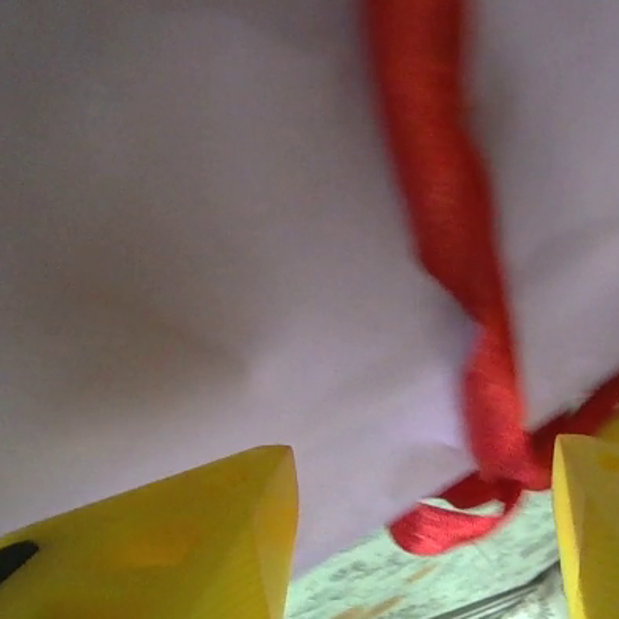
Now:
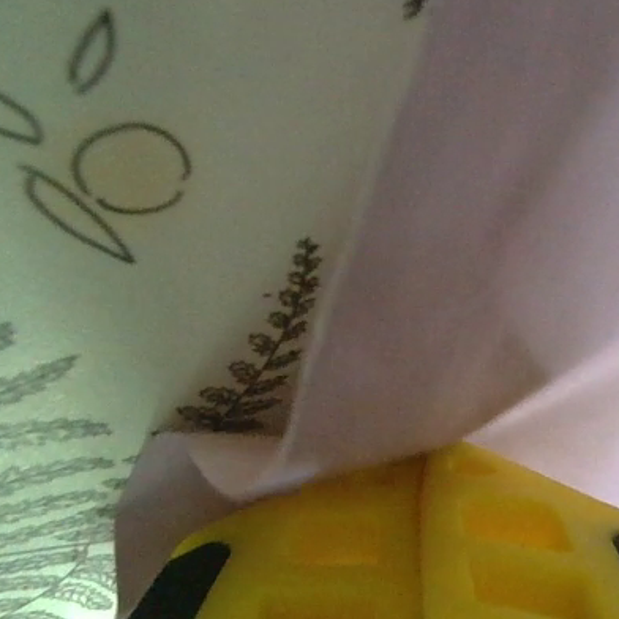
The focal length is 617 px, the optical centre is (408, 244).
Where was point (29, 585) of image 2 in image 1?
out of view
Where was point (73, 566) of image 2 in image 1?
out of view
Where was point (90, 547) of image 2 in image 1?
out of view
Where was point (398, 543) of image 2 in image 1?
on the gripper
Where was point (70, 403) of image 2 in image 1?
out of view
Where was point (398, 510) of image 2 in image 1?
on the gripper
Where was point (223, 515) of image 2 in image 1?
on the gripper
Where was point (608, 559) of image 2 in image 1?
on the gripper
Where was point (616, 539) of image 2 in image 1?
on the gripper
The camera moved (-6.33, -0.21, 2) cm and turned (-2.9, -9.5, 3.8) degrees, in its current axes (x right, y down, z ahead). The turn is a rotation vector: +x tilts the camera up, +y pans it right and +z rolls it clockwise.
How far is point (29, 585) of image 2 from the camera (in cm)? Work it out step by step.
In image 1: out of view, so can't triangulate
Depth by eye ≈ 7.1 cm
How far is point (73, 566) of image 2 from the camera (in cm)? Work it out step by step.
In image 1: out of view, so can't triangulate
Depth by eye ≈ 7.2 cm
